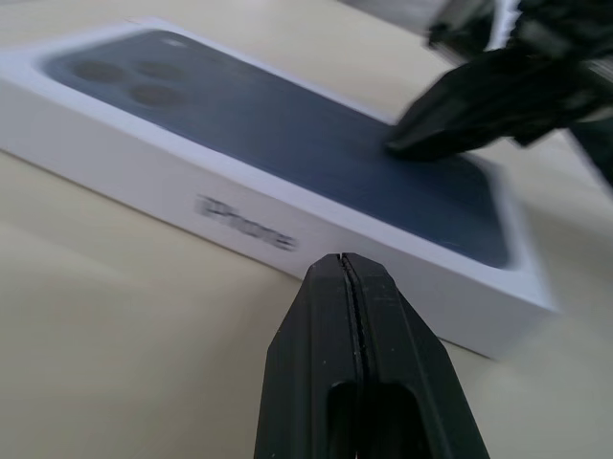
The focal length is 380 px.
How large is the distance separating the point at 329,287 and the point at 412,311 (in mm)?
16

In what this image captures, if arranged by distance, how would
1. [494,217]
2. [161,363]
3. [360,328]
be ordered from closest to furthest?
[360,328] < [161,363] < [494,217]

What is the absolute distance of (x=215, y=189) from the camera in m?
0.101

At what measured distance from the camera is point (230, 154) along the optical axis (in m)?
0.105

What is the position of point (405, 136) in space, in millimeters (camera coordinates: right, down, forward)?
(37, -36, 143)

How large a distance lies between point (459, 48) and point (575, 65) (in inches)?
1.98

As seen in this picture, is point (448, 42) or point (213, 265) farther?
point (448, 42)

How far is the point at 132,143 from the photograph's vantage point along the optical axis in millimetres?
100

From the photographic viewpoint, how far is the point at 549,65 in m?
0.140

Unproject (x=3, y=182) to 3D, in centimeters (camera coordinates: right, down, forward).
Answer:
(-8.8, -1.4, 10.8)

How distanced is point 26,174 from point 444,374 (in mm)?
125

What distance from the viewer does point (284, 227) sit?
0.336 feet

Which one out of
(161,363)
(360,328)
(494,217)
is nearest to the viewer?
(360,328)

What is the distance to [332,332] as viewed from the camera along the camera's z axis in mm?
63

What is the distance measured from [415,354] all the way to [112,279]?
0.079 meters

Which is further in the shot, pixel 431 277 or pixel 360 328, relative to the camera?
pixel 431 277

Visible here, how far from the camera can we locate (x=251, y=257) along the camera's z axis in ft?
0.372

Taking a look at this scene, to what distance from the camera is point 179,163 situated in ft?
0.326

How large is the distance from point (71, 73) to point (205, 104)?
0.132ft

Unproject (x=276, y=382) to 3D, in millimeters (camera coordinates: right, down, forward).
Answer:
(-5, 24, 60)

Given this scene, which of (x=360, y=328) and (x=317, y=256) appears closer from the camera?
(x=360, y=328)

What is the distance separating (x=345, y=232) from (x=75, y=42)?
0.117 m

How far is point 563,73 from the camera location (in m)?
0.139
